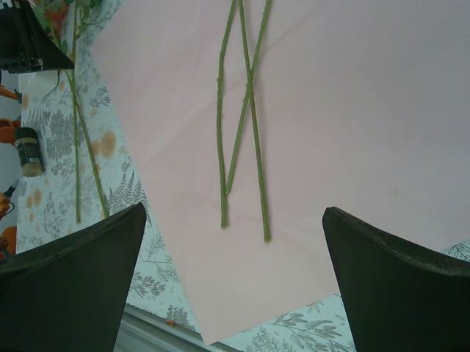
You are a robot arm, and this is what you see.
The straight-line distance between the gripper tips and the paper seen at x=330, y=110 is 18.7 cm.
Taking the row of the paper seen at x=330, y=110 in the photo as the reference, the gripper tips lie below it.
